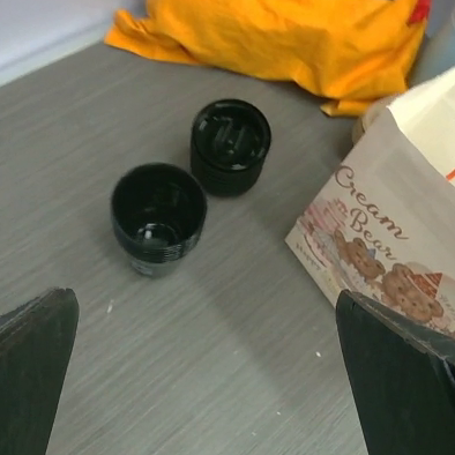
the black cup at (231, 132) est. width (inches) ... 3.4
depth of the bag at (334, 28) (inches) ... 22.0
